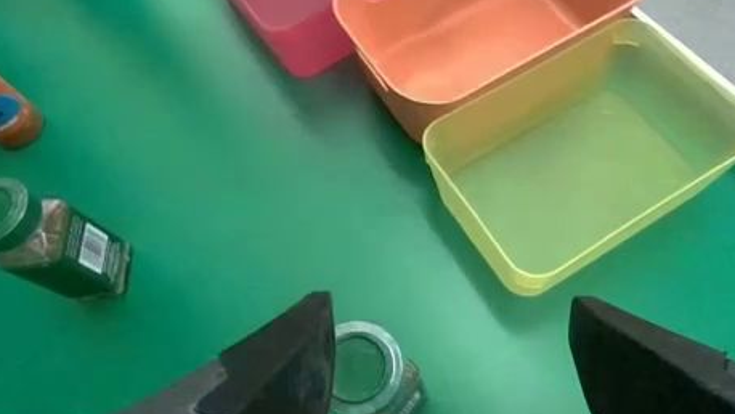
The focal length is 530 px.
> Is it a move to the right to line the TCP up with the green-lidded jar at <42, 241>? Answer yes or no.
No.
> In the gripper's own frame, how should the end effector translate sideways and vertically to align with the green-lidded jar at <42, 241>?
Left by 230 millimetres, then down by 62 millimetres.
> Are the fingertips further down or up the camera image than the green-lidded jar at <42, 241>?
Down.
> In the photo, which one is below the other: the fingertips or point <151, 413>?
Point <151, 413>.
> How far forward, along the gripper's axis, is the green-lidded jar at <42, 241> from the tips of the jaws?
About 193 millimetres.
